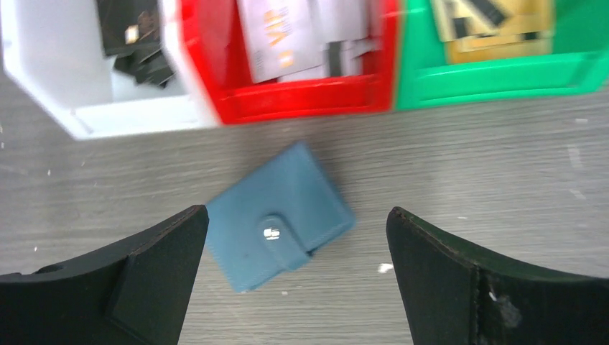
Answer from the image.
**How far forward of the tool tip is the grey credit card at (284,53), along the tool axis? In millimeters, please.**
135 mm from the fingertips.

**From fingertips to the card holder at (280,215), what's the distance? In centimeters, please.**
7.6 cm, roughly.

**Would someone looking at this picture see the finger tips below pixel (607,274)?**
No.

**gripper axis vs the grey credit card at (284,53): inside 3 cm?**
yes

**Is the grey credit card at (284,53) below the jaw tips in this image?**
No.

